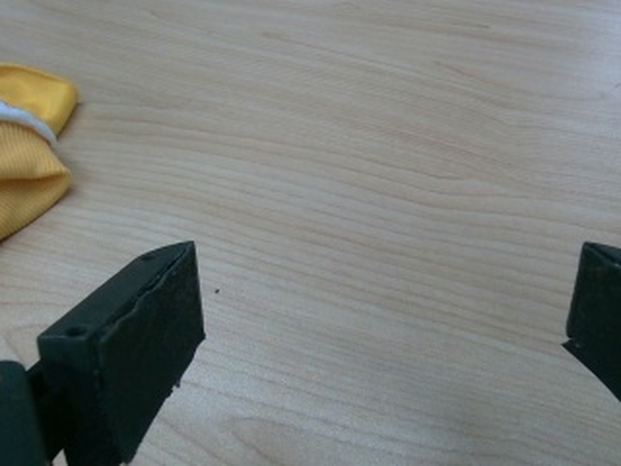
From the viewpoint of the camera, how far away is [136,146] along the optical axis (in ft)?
0.711

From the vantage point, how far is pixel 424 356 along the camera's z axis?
0.139 meters

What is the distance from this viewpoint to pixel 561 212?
17.2cm

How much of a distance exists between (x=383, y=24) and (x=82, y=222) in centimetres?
22.2

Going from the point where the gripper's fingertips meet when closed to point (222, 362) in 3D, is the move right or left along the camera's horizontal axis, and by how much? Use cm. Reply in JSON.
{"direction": "left", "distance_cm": 4.8}

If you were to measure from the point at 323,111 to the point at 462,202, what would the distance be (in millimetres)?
91

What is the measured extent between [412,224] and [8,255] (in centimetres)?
16.4

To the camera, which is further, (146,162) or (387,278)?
(146,162)

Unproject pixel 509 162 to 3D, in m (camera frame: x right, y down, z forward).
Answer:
(0.095, -0.034, 0.193)

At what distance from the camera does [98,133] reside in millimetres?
225

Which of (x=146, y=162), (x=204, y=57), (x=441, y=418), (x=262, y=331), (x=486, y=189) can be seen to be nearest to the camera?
(x=441, y=418)

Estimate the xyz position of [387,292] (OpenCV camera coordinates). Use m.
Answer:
(0.029, 0.022, 0.155)

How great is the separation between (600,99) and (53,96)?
0.957ft

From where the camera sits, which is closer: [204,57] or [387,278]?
[387,278]

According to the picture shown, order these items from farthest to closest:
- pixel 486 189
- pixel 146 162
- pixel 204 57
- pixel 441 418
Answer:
pixel 204 57, pixel 146 162, pixel 486 189, pixel 441 418

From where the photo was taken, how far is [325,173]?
7.72 inches

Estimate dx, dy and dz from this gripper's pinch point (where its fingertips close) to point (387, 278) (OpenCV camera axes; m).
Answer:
(0.011, 0.011, 0.048)

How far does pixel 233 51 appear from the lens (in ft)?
0.885

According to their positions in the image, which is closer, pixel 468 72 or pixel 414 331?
pixel 414 331

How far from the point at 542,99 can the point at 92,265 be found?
0.770ft

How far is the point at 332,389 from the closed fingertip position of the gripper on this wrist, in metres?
0.051

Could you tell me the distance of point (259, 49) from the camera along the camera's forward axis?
0.269 m

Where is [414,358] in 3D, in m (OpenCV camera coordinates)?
(0.035, 0.042, 0.139)

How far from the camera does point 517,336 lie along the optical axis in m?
0.141

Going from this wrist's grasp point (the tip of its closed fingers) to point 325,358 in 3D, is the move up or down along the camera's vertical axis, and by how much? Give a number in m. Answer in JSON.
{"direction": "down", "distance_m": 0.036}

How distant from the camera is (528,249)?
0.162 meters
